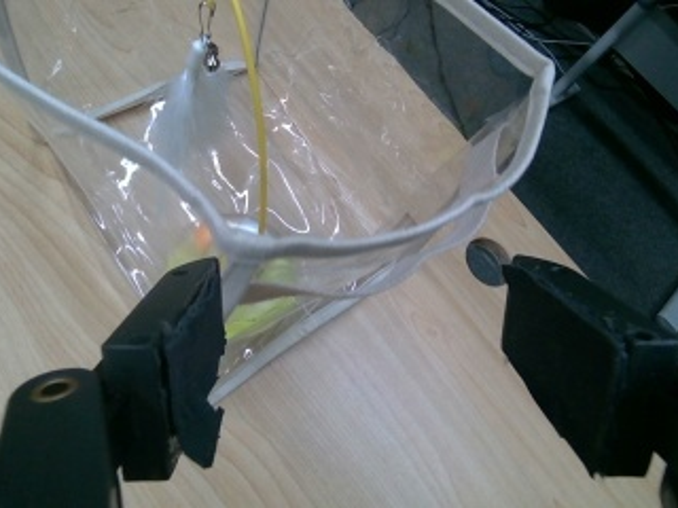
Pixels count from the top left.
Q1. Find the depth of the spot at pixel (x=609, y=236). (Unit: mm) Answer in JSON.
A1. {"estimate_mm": 1471}

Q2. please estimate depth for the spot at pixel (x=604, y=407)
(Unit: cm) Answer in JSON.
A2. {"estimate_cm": 7.0}

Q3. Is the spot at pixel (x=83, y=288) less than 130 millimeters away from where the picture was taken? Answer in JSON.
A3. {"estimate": false}

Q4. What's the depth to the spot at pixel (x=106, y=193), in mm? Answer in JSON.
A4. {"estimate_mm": 346}

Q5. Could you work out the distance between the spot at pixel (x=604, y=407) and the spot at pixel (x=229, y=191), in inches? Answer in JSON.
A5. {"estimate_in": 13.4}

